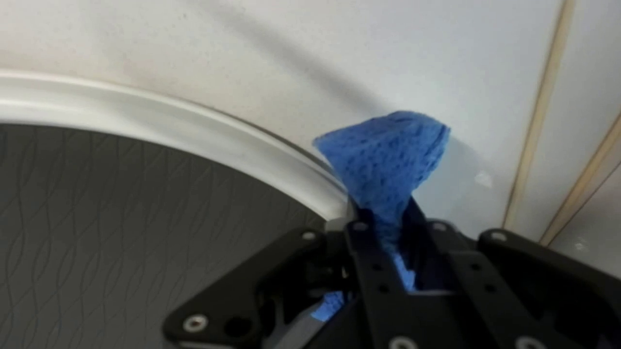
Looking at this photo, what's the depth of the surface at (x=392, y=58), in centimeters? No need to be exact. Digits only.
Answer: 19
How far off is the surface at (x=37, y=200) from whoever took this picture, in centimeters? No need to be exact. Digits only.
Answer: 16
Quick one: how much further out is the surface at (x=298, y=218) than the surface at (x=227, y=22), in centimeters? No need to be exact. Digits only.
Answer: 3
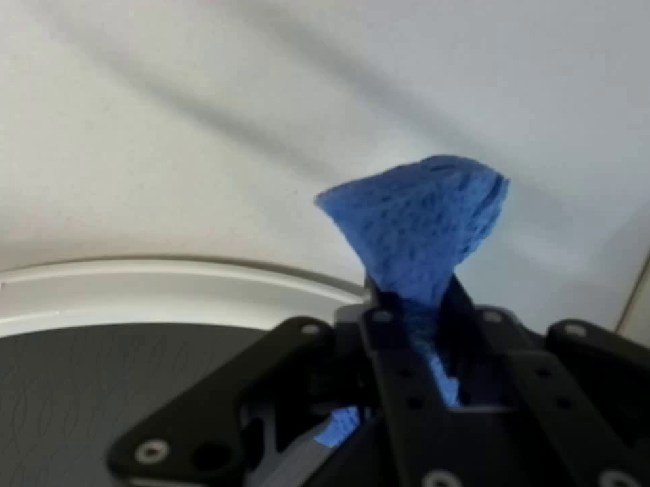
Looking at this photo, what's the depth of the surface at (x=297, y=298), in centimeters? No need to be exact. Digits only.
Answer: 22
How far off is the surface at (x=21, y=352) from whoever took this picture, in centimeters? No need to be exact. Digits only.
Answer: 20
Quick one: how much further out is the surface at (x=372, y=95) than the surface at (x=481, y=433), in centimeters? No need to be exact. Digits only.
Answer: 11
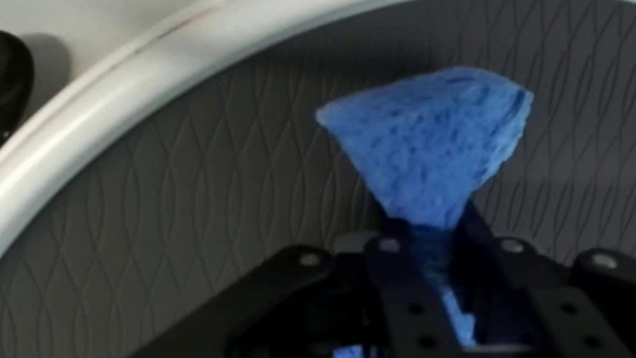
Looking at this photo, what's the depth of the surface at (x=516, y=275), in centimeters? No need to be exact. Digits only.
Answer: 12
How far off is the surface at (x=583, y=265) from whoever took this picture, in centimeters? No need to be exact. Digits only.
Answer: 12
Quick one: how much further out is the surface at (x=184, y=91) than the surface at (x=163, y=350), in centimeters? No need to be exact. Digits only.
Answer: 7
